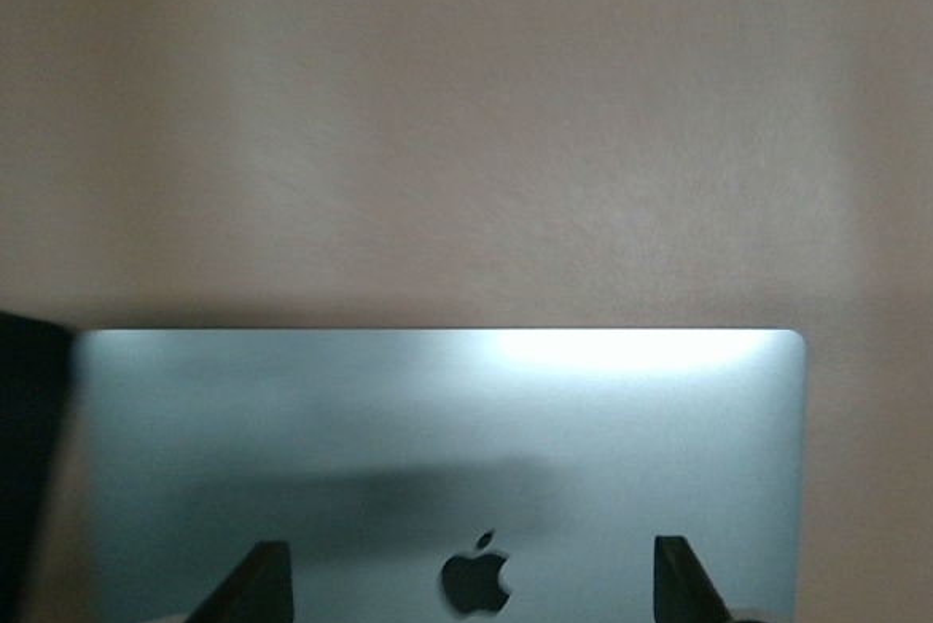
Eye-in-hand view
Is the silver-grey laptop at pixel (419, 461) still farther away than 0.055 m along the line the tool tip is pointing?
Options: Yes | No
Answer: Yes
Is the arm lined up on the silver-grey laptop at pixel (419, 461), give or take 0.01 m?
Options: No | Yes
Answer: No
